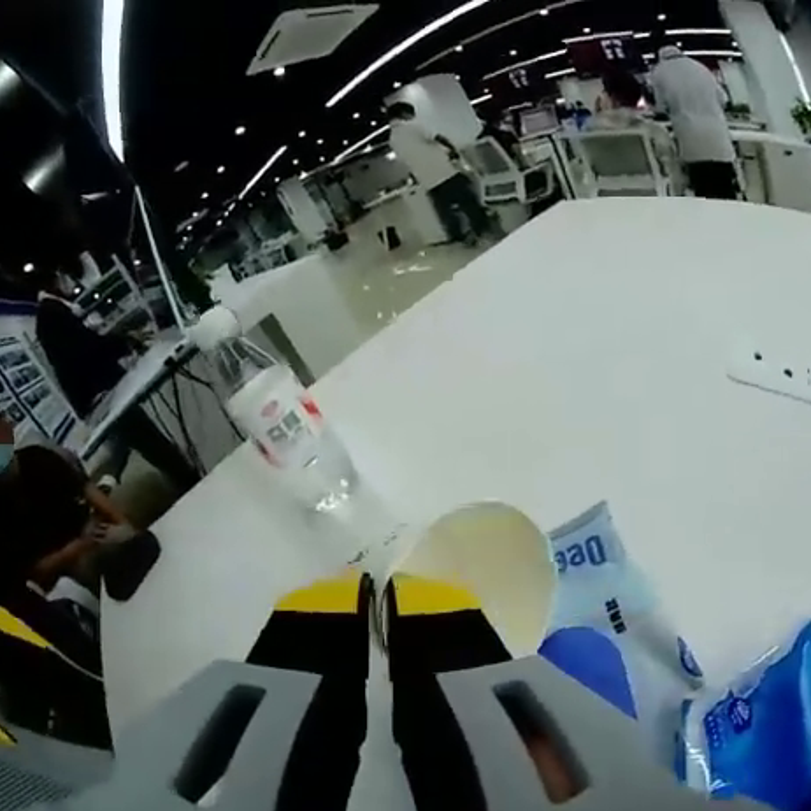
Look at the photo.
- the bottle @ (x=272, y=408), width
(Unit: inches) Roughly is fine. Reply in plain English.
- A grasp on the bottle @ (x=272, y=408) requires a jaw opening of about 2 in.
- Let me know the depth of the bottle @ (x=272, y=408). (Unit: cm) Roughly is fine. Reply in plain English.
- The bottle @ (x=272, y=408) has a depth from the camera of 24 cm.
